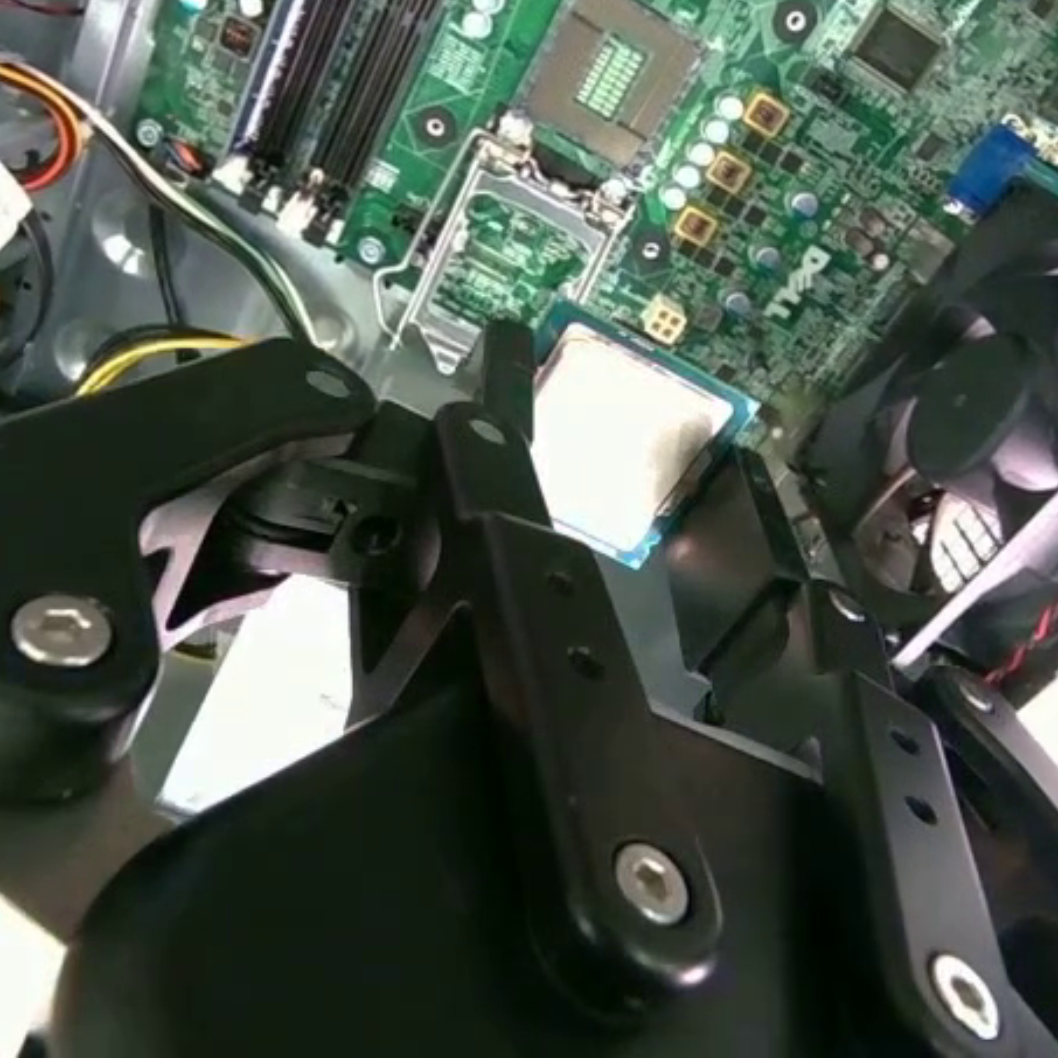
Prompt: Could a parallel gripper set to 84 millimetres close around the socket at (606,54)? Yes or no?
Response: yes

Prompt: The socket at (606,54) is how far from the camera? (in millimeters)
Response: 259 millimetres

